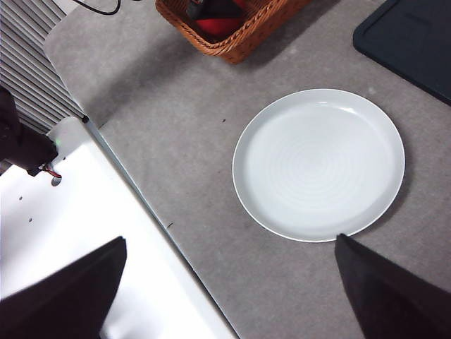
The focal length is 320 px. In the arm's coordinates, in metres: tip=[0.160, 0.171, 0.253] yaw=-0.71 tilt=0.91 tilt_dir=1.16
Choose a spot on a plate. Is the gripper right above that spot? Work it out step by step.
Plate: at (318, 164)
Where the gripper would land: (314, 303)
Error right in the image ~ 0.024 m
Error up in the image ~ 0.146 m
Image right, in the arm's axes = (cos(yaw), sin(yaw)) = (cos(-0.71), sin(-0.71)) = (0.758, -0.652)
Image up, in the arm's axes = (-sin(yaw), cos(yaw)) = (0.652, 0.758)
Move = error right * image right + error up * image up = 0.024 * (0.758, -0.652) + 0.146 * (0.652, 0.758) = (0.113, 0.095) m
New position = tip + move = (0.160, 0.171) + (0.113, 0.095) = (0.273, 0.266) m
Length of the move = sqrt(0.113**2 + 0.095**2) = 0.148 m
Lined up (within 0.02 m)? 0.148 >= 0.02, so no
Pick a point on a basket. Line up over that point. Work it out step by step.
Basket: at (265, 14)
Where the gripper would land: (314, 303)
Error right in the image ~ -0.011 m
Error up in the image ~ 0.329 m
Image right, in the arm's axes = (cos(yaw), sin(yaw)) = (cos(-0.71), sin(-0.71)) = (0.758, -0.652)
Image up, in the arm's axes = (-sin(yaw), cos(yaw)) = (0.652, 0.758)
Move = error right * image right + error up * image up = -0.011 * (0.758, -0.652) + 0.329 * (0.652, 0.758) = (0.206, 0.257) m
New position = tip + move = (0.160, 0.171) + (0.206, 0.257) = (0.366, 0.428) m
Length of the move = sqrt(0.206**2 + 0.257**2) = 0.329 m
Lined up before the move (within 0.02 m)? 0.329 >= 0.02, so no
